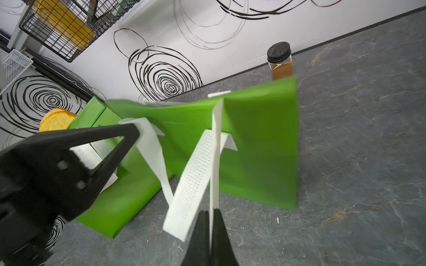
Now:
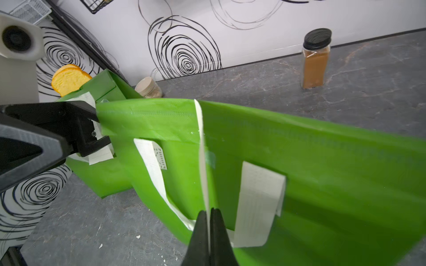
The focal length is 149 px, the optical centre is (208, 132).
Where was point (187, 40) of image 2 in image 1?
[166, 65]
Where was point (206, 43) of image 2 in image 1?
[184, 66]
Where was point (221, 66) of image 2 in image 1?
[202, 84]
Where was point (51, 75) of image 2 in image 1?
[39, 121]
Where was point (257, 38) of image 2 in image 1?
[230, 54]
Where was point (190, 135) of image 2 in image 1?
moved
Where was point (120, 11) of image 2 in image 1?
[99, 50]
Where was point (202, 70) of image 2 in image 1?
[185, 89]
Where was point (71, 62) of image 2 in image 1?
[58, 104]
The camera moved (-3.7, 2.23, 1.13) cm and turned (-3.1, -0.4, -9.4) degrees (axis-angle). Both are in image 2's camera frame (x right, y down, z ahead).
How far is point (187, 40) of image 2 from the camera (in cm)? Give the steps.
Same point in image 1: (166, 65)
Lens distortion: small, but non-square pixels can throw off triangulation
Depth: about 53.3 cm
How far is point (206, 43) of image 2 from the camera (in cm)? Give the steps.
Same point in image 1: (184, 66)
Lens distortion: small, but non-square pixels can throw off triangulation
Depth: about 51.9 cm
